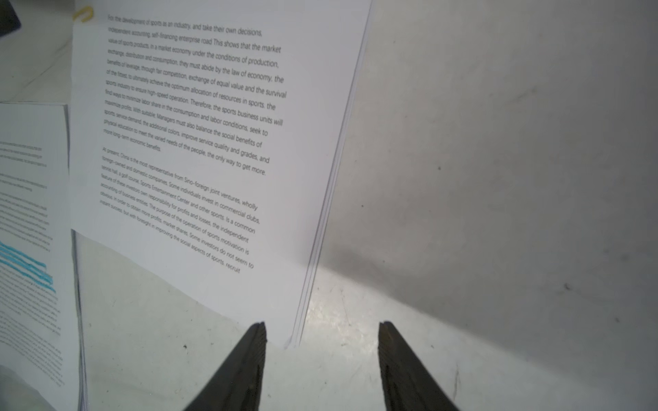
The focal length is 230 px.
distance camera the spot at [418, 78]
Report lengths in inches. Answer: It's 3.8 in away.
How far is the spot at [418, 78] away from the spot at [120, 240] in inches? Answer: The distance is about 8.9 in.
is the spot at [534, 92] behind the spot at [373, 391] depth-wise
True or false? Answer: False.
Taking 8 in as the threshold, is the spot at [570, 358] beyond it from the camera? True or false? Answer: False.
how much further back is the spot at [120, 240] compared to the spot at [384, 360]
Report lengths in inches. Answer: 3.6 in, approximately.
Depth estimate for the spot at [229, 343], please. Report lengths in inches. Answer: Roughly 6.0 in.
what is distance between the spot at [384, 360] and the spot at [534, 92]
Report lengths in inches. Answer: I get 4.3 in.
